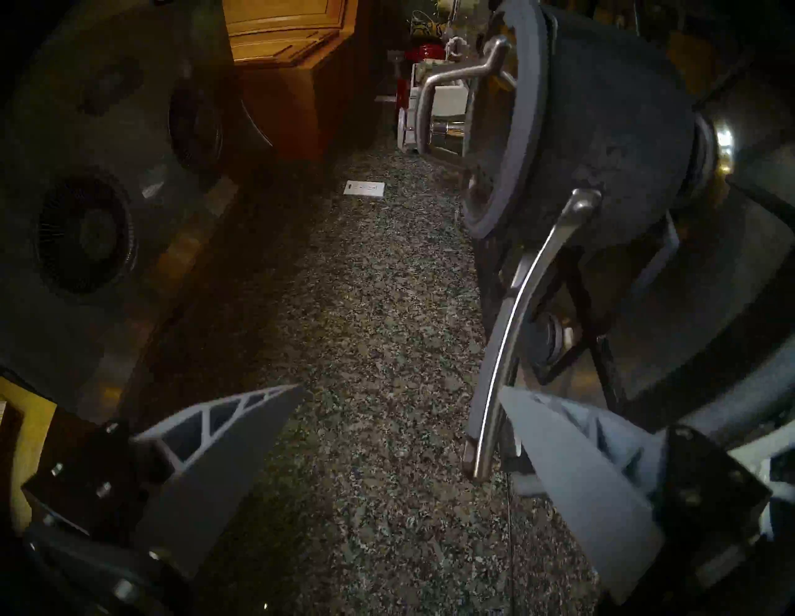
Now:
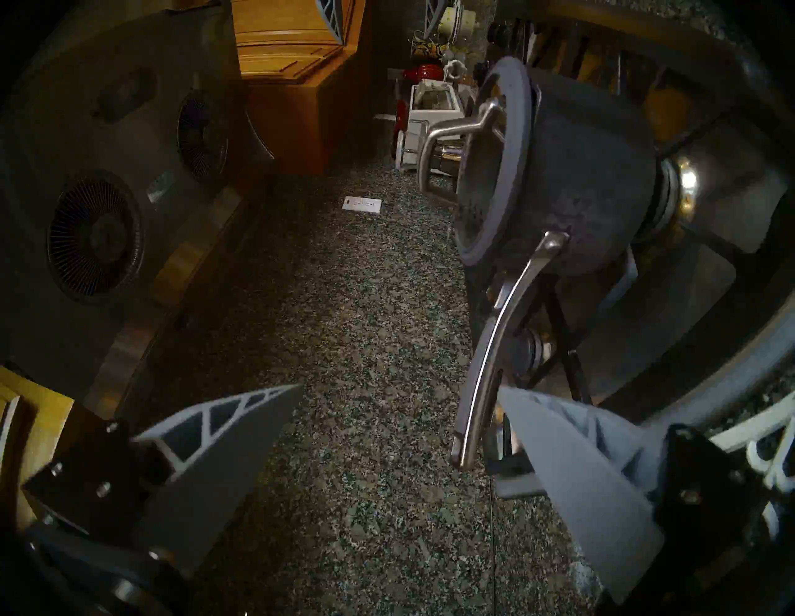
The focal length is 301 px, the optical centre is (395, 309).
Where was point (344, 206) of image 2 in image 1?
[346, 191]
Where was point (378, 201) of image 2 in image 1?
[381, 185]
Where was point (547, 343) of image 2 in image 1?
[569, 329]
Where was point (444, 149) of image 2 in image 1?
[448, 126]
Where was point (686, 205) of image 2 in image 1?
[723, 166]
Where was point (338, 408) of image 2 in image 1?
[344, 403]
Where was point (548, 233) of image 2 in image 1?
[576, 190]
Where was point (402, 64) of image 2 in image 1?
[401, 46]
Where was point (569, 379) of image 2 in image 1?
[598, 368]
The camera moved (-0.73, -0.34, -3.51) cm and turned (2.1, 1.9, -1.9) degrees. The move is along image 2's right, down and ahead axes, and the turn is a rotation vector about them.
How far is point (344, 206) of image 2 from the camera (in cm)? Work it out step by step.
Same point in image 1: (346, 191)
Lens distortion: small
Without the rotation = (346, 191) rotated by (-2.1, -1.9, 1.9) degrees = (340, 201)
Parallax in y = 201 - 206 = -5 px, too small to triangulate
Depth ≈ 88.8 cm
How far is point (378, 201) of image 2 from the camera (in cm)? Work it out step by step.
Same point in image 1: (381, 185)
Lens distortion: small
Without the rotation = (381, 185) rotated by (-2.1, -1.9, 1.9) degrees = (375, 197)
Parallax in y = 197 - 201 = -4 px, too small to triangulate
Depth ≈ 91.7 cm
